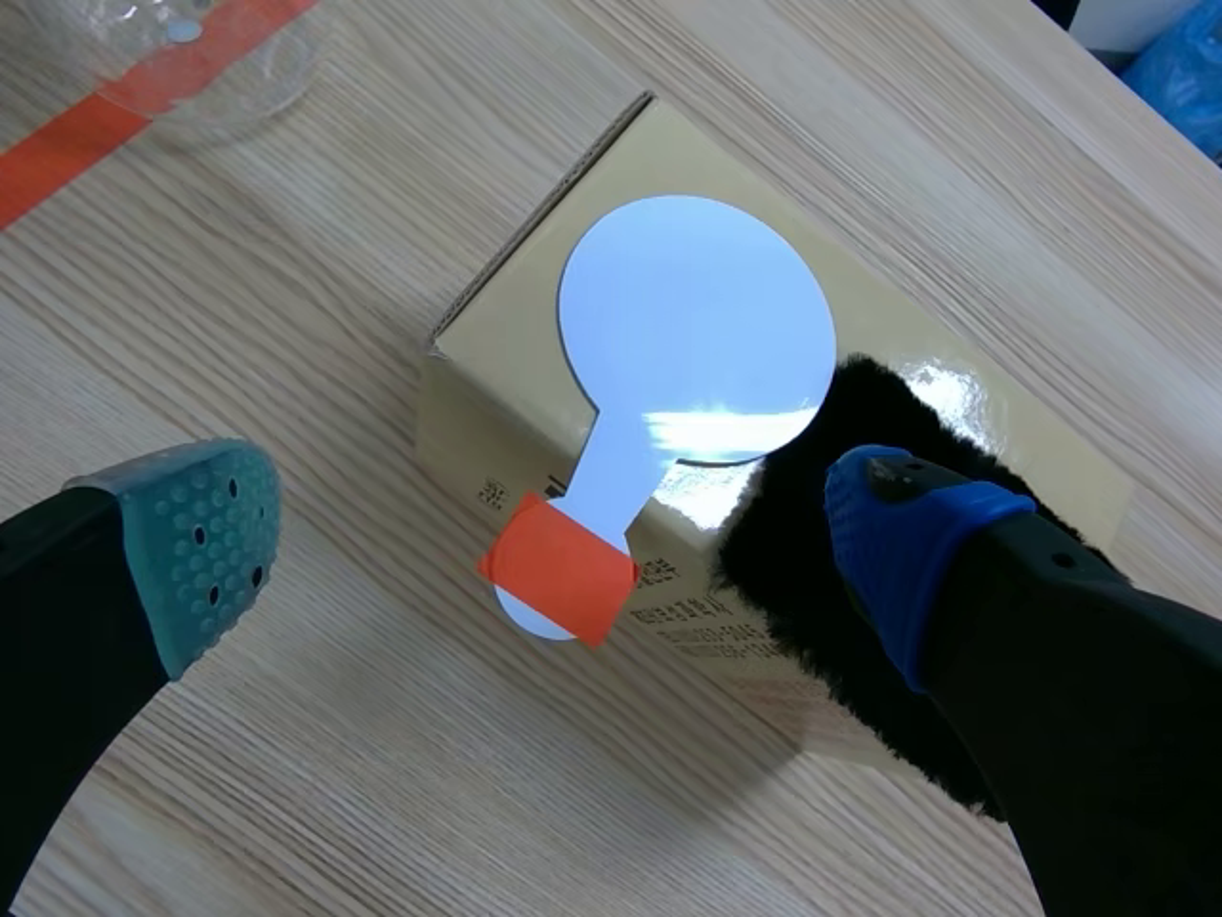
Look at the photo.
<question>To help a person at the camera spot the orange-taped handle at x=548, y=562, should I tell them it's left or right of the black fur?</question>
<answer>Left.</answer>
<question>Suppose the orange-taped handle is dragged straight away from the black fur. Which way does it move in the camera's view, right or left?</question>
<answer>Left.</answer>
